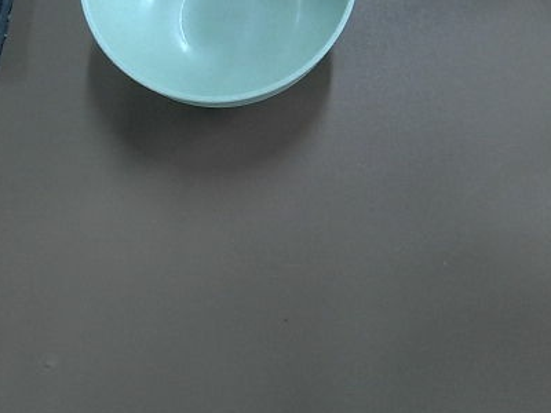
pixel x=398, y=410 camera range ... 32.5 cm
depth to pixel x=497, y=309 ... 33.0 cm
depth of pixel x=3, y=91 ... 35.5 cm
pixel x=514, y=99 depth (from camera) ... 34.5 cm
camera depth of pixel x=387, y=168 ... 34.2 cm
